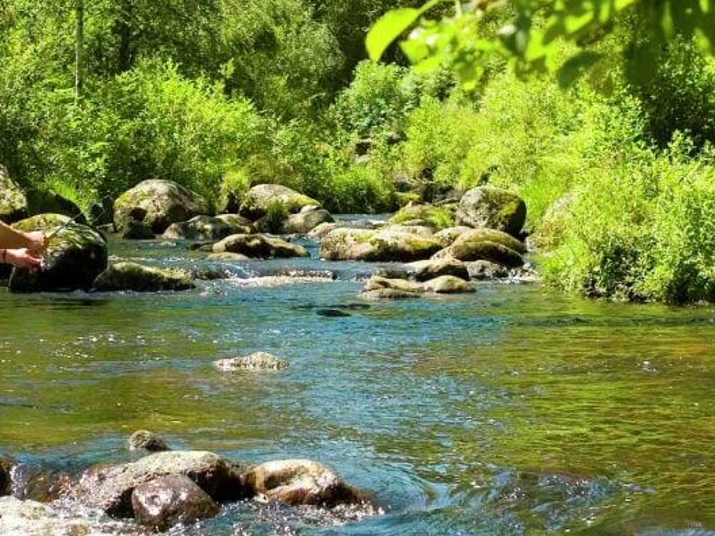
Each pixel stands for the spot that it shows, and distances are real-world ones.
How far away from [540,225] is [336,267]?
469cm

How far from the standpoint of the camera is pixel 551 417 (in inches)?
409

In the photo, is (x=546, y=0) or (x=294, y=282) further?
(x=294, y=282)

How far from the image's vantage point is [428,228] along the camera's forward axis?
2512 centimetres

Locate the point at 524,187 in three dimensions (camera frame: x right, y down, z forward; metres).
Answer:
(3.11, -1.51, 28.72)

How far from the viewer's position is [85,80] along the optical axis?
3314 cm

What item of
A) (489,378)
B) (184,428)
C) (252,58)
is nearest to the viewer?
(184,428)

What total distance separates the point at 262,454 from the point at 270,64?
107 ft

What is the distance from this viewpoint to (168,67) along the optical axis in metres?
35.0

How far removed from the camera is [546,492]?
8.27 metres

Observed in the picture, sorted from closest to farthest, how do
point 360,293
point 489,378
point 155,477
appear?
1. point 155,477
2. point 489,378
3. point 360,293

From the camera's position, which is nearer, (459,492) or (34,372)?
(459,492)

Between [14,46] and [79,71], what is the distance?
13.1 feet

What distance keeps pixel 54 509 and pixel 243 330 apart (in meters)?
7.04

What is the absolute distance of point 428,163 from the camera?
37.5 metres

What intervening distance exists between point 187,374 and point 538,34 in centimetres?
1050

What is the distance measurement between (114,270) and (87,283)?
0.39 metres

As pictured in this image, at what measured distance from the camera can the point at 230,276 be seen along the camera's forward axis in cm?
2040

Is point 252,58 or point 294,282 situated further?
point 252,58

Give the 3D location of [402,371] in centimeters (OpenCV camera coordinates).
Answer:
(36, 83, 1251)

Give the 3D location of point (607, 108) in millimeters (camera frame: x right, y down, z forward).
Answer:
(3691, -2361, 22741)

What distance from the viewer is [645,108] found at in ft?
73.5

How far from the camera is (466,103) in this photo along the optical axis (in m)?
36.4
